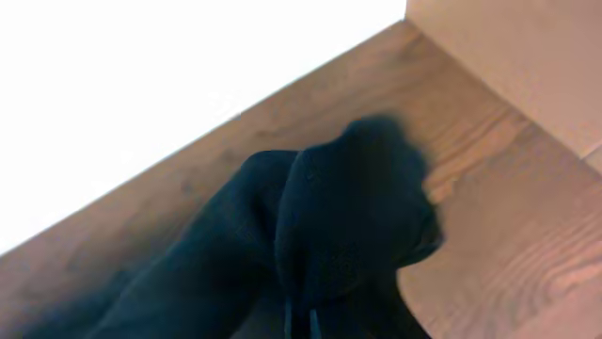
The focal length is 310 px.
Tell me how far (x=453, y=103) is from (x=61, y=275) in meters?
0.750

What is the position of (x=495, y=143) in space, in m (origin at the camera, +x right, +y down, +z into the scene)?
(0.314, -0.039, 0.482)

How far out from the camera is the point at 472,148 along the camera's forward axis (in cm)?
48.7

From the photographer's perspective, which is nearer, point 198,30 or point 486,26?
point 198,30

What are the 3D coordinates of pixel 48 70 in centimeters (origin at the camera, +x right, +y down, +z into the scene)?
(-30.7, -12.0, 37.1)

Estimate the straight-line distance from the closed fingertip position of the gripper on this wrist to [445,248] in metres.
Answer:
0.406

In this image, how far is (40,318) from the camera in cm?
50.6

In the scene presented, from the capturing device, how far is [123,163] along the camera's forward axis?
1.808ft

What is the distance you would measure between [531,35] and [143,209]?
671 mm

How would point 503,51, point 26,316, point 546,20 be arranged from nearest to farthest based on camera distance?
point 546,20
point 503,51
point 26,316

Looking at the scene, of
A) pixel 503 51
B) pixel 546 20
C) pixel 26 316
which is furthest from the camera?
pixel 26 316

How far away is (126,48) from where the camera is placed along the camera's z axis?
39.8cm

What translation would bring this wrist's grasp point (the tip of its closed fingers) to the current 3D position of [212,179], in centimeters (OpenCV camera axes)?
(-15.6, -1.4, 46.1)

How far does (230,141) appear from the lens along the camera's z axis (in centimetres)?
58.4

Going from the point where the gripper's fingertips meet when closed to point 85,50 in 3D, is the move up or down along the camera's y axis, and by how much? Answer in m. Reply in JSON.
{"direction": "up", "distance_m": 0.181}

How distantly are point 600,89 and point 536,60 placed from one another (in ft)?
0.274

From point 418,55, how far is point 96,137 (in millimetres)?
585

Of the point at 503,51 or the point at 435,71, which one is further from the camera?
the point at 435,71

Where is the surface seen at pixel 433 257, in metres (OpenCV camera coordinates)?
(0.191, 0.127, 0.430)

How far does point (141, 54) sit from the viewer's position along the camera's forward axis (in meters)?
0.415

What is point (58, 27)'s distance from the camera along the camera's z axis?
1.126 feet

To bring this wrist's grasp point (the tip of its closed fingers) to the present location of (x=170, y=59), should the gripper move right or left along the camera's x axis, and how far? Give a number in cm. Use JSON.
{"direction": "left", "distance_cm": 18.6}

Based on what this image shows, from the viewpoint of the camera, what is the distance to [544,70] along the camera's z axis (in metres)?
0.424

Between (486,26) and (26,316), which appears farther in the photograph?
(26,316)

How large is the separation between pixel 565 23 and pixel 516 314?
0.366 metres

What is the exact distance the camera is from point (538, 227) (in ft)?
1.381

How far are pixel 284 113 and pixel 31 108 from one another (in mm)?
377
